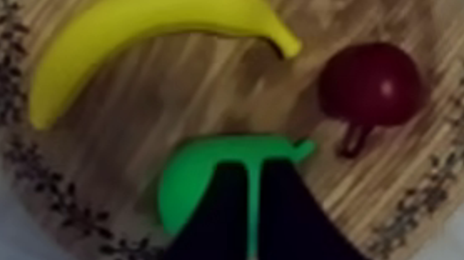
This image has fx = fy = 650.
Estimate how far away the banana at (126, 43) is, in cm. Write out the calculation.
Actual span ~ 14.1 cm
Endpoints: (36, 70), (268, 2)
Apparent span = sqrt((268 - 36)**2 + (70 - 2)**2) = 242 px
Depth = focal length * actual span / apparent span = 650 * 14.1 / 242 = 37.9 cm
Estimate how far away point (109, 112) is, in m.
0.392
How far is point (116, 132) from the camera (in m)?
0.392
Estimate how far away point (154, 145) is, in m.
0.394
